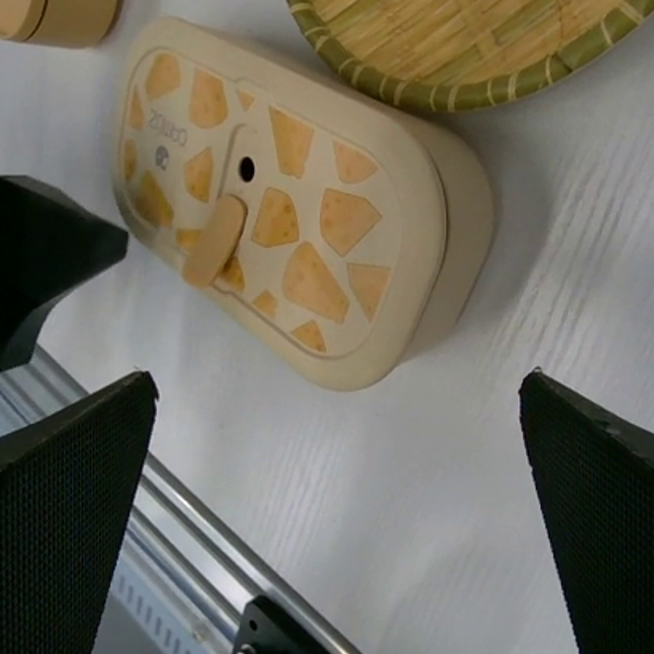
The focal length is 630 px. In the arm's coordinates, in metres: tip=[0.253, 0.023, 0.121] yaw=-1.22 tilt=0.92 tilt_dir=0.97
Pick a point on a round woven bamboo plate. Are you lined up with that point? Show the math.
Round woven bamboo plate: at (442, 11)
Going straight down, the gripper lands at: (514, 315)
Error right in the picture: about -0.027 m
Error up in the picture: about 0.110 m
Picture right, in the arm's axes = (cos(yaw), sin(yaw)) = (cos(-1.22), sin(-1.22)) = (0.344, -0.939)
Picture up, in the arm's axes = (-sin(yaw), cos(yaw)) = (0.939, 0.344)
Move = error right * picture right + error up * picture up = -0.027 * (0.344, -0.939) + 0.110 * (0.939, 0.344) = (0.094, 0.063) m
Target = tip + move = (0.253, 0.023) + (0.094, 0.063) = (0.347, 0.086) m
Distance to move = sqrt(0.094^2 + 0.063^2) = 0.113 m
Lined up (within 0.02 m)? 0.113 >= 0.02, so no
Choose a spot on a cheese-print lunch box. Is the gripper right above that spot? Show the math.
Cheese-print lunch box: at (333, 216)
Going straight down, the gripper lands at: (514, 315)
Error right in the picture: about -0.046 m
Error up in the picture: about 0.038 m
Picture right, in the arm's axes = (cos(yaw), sin(yaw)) = (cos(-1.22), sin(-1.22)) = (0.344, -0.939)
Picture up, in the arm's axes = (-sin(yaw), cos(yaw)) = (0.939, 0.344)
Move = error right * picture right + error up * picture up = -0.046 * (0.344, -0.939) + 0.038 * (0.939, 0.344) = (0.020, 0.056) m
Target = tip + move = (0.253, 0.023) + (0.020, 0.056) = (0.273, 0.079) m
Distance to move = sqrt(0.020^2 + 0.056^2) = 0.059 m
Lined up (within 0.02 m)? 0.059 >= 0.02, so no
